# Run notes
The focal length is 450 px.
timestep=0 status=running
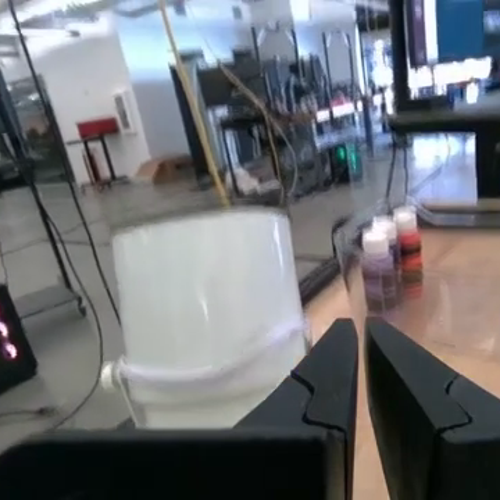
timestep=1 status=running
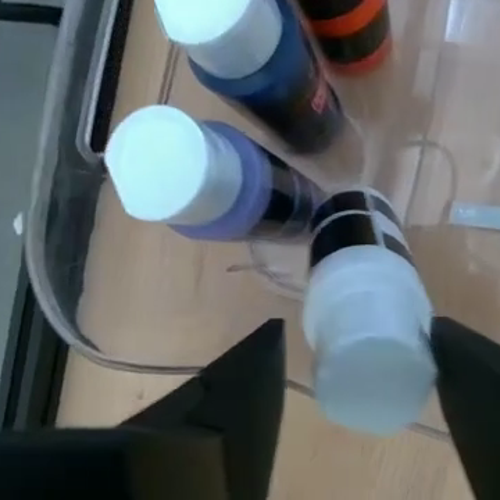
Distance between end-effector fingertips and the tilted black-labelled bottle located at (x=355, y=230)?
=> 3.2 cm.
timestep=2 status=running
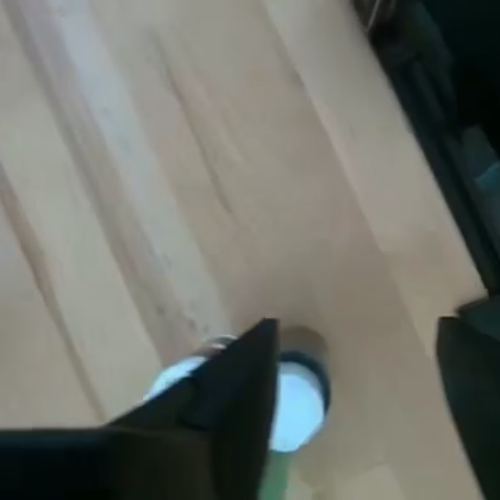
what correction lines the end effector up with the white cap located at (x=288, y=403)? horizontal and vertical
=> 1.9 cm left / 4.6 cm down.
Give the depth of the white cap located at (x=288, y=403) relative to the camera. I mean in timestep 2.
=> 15.5 cm.
